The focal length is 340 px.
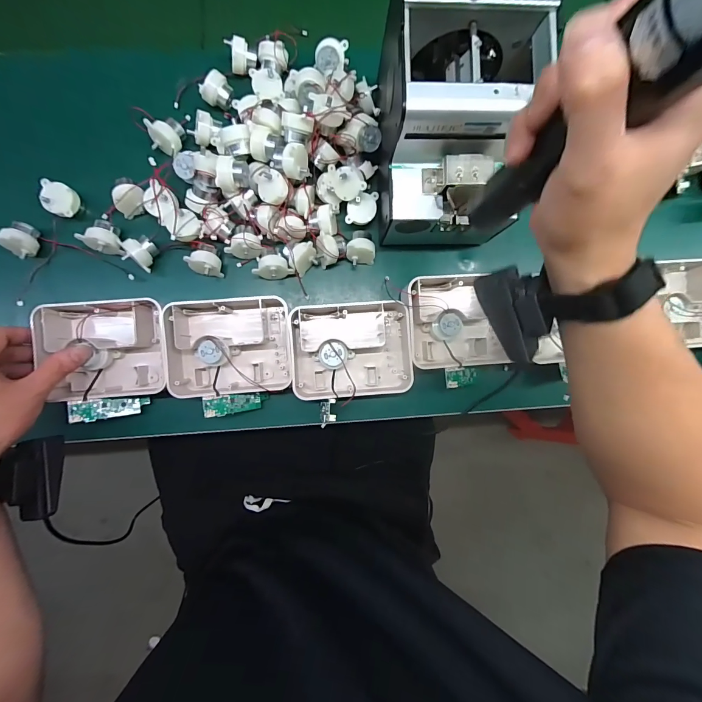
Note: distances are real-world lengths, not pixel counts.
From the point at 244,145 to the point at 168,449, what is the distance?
0.46m

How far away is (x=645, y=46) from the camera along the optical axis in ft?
0.42

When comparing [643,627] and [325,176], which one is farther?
[325,176]

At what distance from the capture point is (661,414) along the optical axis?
0.22m

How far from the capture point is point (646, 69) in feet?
0.43

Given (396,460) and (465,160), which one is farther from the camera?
(396,460)

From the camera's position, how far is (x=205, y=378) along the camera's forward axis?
37.9 centimetres

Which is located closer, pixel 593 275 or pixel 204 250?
pixel 593 275

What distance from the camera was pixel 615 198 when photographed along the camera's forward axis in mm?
166

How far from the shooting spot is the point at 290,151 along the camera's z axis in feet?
1.07

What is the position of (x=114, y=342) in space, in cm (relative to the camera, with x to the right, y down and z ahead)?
(-26.4, -1.0, 37.6)

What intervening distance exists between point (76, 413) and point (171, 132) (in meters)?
0.31

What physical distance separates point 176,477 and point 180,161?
44.7 cm

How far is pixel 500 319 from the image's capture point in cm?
25.2

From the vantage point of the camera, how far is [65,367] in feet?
1.07

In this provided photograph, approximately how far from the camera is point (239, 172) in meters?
0.34

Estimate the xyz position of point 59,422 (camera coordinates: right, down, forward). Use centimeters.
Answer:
(-28.7, 7.0, 33.3)

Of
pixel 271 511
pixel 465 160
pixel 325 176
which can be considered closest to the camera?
pixel 465 160

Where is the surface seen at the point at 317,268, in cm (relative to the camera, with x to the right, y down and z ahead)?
(-4.0, -9.7, 39.8)

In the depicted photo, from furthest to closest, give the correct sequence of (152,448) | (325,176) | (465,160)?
(152,448) → (325,176) → (465,160)

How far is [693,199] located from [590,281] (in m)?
0.38

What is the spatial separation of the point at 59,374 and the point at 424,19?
1.485 ft

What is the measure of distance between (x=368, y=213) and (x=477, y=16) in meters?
0.17
